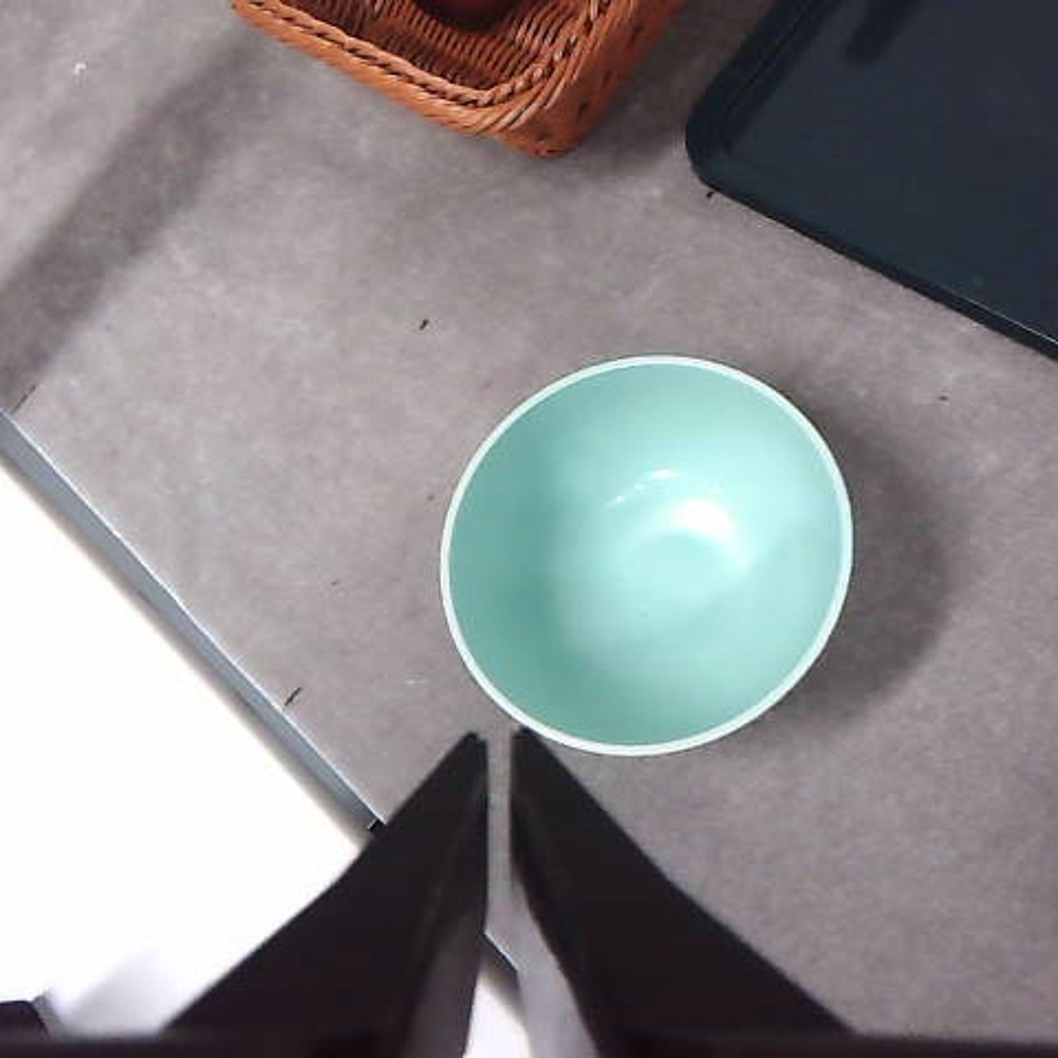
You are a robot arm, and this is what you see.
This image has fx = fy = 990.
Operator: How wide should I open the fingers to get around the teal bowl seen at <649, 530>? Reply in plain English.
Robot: It's about 11.3 cm across.
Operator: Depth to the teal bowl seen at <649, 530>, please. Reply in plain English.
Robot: I'd estimate 33.8 cm.
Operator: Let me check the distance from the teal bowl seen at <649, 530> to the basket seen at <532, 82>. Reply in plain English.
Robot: Approximately 16.1 cm.
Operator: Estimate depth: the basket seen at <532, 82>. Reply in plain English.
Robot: The camera is 34.6 cm from the basket seen at <532, 82>.
